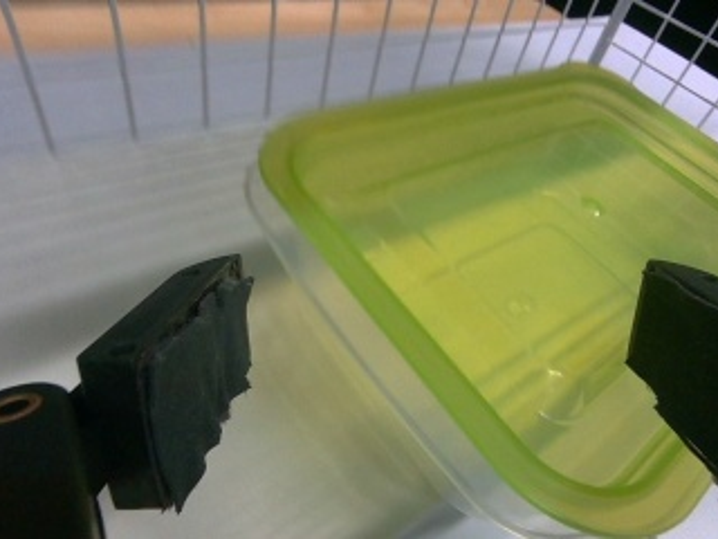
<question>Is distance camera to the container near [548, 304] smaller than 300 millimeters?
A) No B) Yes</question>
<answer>B</answer>
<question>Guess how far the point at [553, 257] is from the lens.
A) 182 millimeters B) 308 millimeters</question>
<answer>A</answer>
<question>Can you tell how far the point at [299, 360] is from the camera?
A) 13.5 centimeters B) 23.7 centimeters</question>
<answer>A</answer>
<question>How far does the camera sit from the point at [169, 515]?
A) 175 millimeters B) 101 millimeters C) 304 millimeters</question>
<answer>B</answer>
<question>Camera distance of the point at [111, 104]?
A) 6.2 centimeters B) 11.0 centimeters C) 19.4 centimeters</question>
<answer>C</answer>
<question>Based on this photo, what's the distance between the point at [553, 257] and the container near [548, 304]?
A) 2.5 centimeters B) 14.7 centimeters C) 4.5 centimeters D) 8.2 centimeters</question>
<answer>A</answer>
